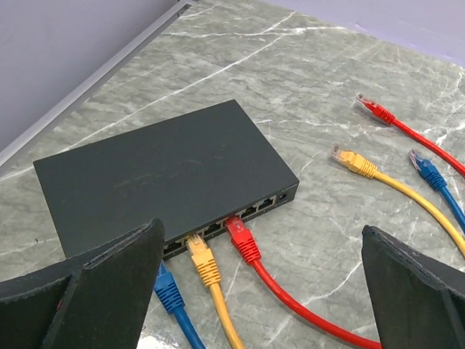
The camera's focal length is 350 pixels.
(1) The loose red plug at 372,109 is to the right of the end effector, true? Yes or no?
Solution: yes
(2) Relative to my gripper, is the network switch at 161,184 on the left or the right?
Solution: left
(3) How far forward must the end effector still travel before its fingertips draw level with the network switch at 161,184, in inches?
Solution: 2.9
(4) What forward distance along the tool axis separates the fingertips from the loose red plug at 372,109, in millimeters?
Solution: 198
